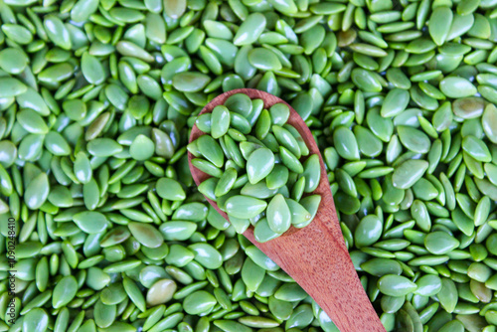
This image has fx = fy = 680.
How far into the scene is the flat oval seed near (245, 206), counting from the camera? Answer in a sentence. From the lens, the flat oval seed near (245, 206) is about 15.1 cm away.
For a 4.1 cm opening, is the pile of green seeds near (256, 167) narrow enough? Yes
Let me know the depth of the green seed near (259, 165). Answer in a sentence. The green seed near (259, 165) is at a depth of 15.0 cm.
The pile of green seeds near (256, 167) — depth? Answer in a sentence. In camera coordinates, the pile of green seeds near (256, 167) has a depth of 15.0 cm.
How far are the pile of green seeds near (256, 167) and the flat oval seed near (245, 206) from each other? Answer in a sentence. The actual distance between the pile of green seeds near (256, 167) and the flat oval seed near (245, 206) is close to 0.9 cm.
